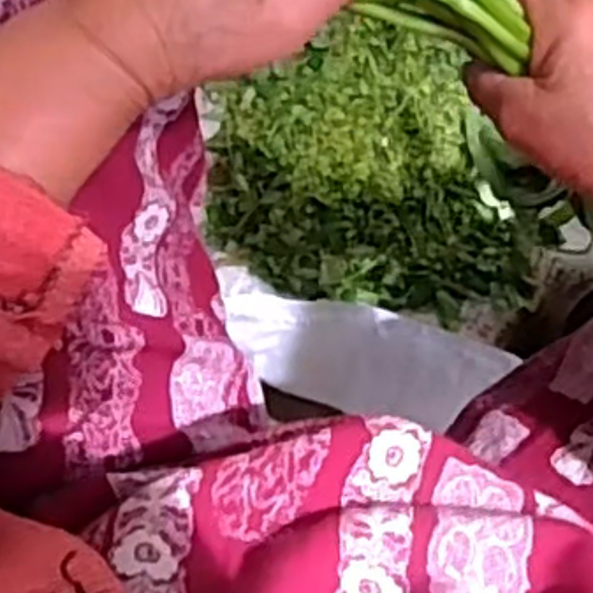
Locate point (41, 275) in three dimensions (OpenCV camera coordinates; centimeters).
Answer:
(-8.2, -0.7, 34.1)

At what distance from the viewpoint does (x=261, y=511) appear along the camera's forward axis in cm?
31.7

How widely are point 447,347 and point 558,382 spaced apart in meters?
0.27

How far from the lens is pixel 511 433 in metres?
0.45

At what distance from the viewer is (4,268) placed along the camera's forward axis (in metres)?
0.33

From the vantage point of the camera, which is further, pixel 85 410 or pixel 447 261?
pixel 447 261

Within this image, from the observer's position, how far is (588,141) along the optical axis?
0.39 metres

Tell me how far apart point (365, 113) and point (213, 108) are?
11.7 centimetres

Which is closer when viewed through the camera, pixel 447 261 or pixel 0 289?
pixel 0 289

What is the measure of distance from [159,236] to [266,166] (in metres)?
0.36

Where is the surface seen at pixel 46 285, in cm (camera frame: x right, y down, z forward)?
(-8.1, -0.4, 34.3)

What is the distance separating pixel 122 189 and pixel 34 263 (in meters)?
0.09

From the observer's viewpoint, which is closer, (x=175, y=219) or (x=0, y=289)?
(x=0, y=289)

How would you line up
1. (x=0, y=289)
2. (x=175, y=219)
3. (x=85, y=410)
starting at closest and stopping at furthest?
(x=0, y=289) → (x=85, y=410) → (x=175, y=219)

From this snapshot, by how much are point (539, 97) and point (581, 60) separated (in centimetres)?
2.1

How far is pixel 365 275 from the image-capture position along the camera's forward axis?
788 millimetres

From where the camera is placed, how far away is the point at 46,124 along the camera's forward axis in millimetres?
335

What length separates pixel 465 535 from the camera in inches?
12.53

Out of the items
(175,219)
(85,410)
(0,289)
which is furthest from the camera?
(175,219)

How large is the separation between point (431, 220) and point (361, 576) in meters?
0.52

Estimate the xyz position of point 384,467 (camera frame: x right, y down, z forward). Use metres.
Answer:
(0.028, 0.053, 0.339)

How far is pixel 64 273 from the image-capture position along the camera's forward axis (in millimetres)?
347

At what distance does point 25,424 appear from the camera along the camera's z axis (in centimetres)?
38.4
